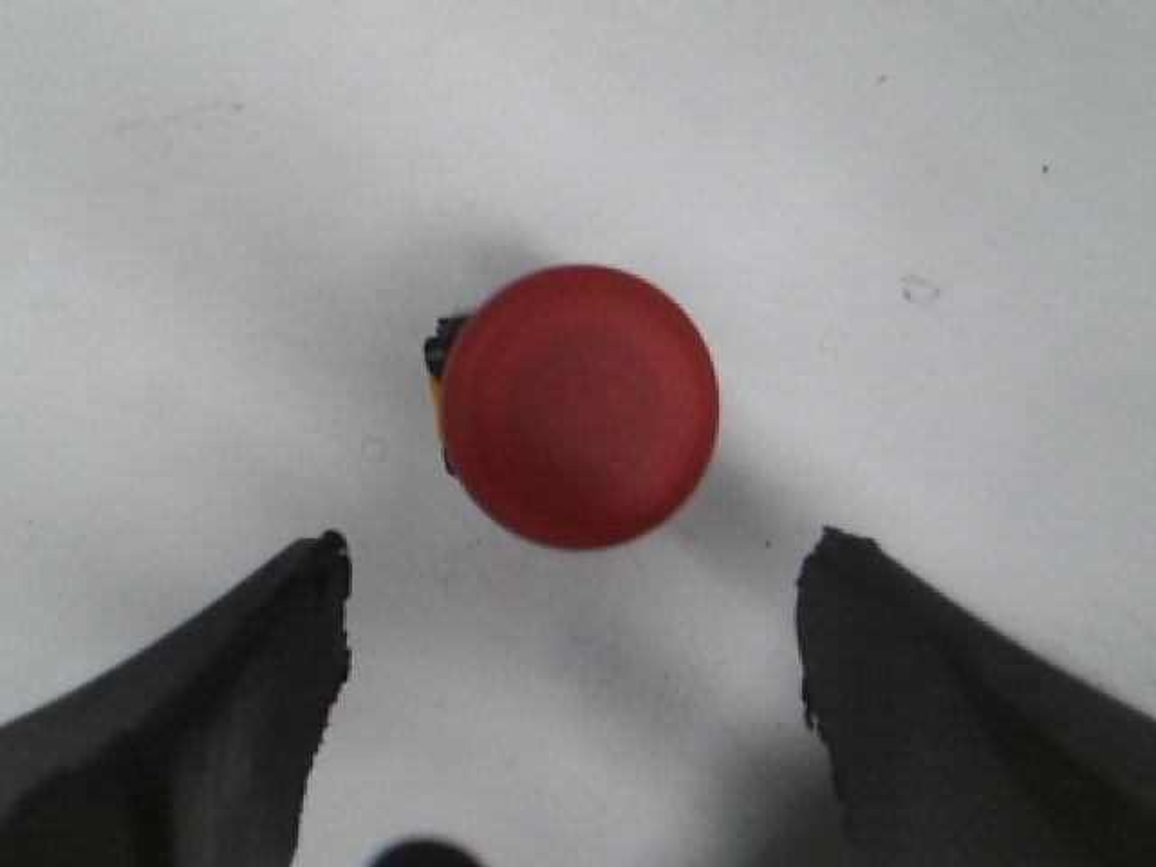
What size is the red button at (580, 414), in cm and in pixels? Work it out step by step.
Actual span ≈ 3.8 cm
Edges: (580, 266), (580, 548)
Span in the image = 548 - 266 = 282 px
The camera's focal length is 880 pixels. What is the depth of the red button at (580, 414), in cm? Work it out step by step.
Distance = focal length × actual span / span in the image = 880 × 3.8 / 282 = 11.9 cm
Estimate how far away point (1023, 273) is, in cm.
20.8
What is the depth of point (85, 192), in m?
0.177
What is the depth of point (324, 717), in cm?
11.2
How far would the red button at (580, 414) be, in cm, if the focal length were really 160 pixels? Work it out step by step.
Distance = focal length × actual span / span in the image = 160 × 3.8 / 282 = 2.2 cm
